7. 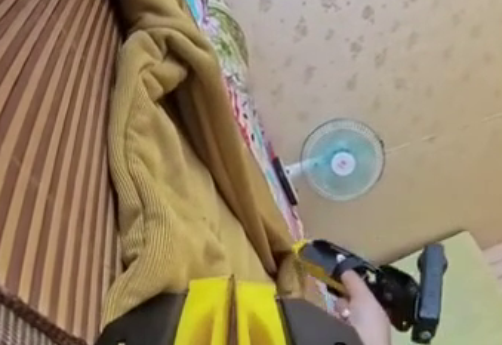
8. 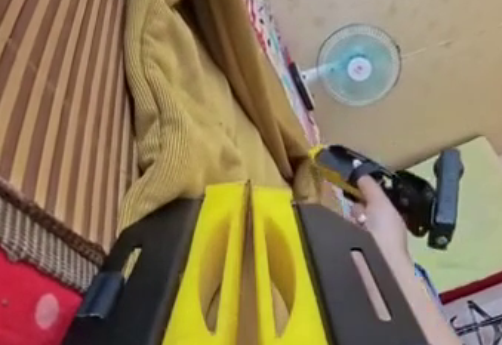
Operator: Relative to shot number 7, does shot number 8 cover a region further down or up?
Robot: down
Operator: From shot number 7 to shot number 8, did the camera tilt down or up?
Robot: down
